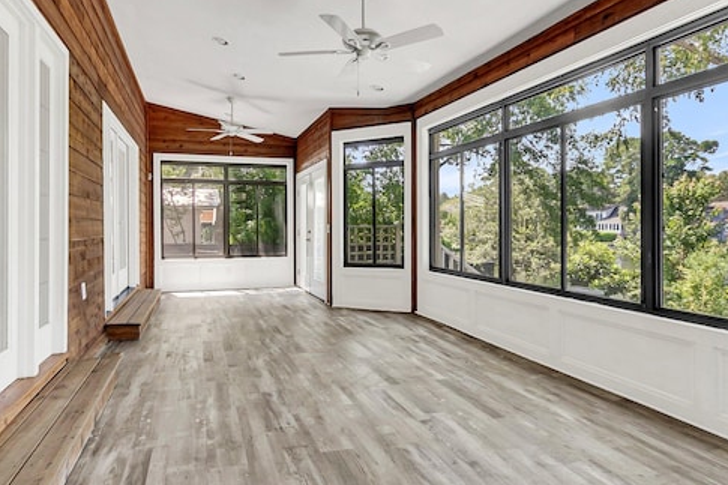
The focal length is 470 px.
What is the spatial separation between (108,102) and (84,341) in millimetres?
2446

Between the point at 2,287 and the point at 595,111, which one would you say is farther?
the point at 595,111

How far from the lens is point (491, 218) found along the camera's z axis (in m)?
5.27

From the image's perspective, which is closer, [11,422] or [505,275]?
[11,422]

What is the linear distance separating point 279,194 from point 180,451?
715 centimetres

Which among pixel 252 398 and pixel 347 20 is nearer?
pixel 252 398

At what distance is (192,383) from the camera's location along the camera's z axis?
3709 millimetres

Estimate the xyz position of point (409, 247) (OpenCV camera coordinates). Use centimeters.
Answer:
(62, 5, 670)

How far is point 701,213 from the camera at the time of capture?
321 centimetres

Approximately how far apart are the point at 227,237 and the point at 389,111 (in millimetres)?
4178

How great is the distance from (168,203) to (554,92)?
22.7 ft

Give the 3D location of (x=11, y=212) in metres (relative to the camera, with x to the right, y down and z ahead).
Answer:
(-1.83, -0.16, 2.30)

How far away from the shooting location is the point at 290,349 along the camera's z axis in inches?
189

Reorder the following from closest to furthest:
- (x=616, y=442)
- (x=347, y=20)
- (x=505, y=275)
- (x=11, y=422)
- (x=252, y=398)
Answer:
(x=11, y=422) < (x=616, y=442) < (x=252, y=398) < (x=347, y=20) < (x=505, y=275)

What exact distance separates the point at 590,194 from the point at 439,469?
2.61 m

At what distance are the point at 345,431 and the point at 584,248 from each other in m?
2.53

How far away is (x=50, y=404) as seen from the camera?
7.98 feet

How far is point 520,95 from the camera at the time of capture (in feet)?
15.5

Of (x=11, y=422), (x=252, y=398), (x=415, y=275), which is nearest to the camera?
(x=11, y=422)

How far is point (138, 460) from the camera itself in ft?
8.15

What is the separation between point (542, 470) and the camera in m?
2.54

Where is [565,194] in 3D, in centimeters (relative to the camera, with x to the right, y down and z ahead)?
(177, -43, 426)

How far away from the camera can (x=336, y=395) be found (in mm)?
3533
